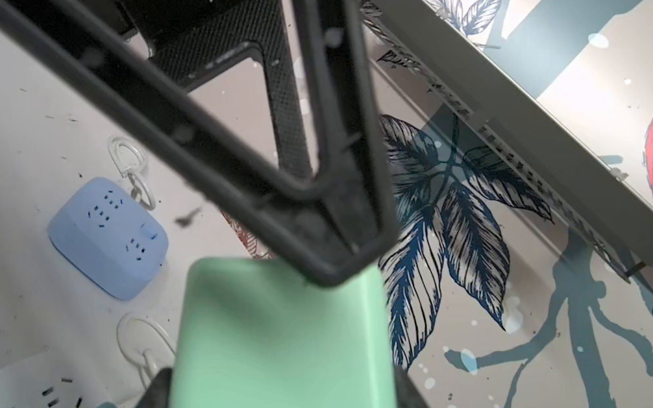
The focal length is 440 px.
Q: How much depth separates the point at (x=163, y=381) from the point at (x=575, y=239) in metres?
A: My estimate is 0.524 metres.
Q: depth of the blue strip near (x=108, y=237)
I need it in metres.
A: 0.363 metres or so.
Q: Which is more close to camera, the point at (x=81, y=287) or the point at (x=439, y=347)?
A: The point at (x=81, y=287) is nearer the lens.
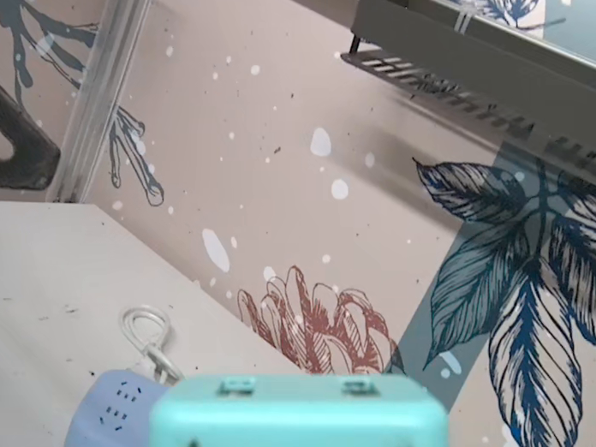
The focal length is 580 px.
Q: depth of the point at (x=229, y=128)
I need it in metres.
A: 0.795 metres or so.
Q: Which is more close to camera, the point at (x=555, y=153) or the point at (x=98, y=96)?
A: The point at (x=555, y=153) is nearer the lens.
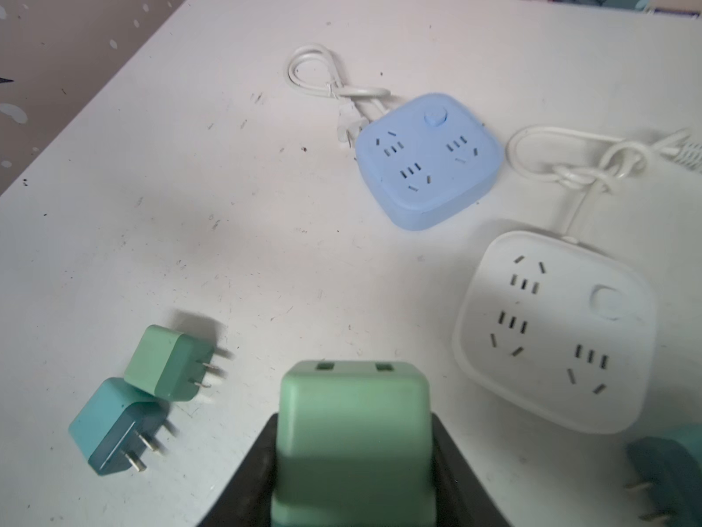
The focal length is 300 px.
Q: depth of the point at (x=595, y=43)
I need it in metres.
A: 0.282 metres or so.
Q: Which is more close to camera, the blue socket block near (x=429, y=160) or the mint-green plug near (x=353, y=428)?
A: The mint-green plug is nearer the lens.
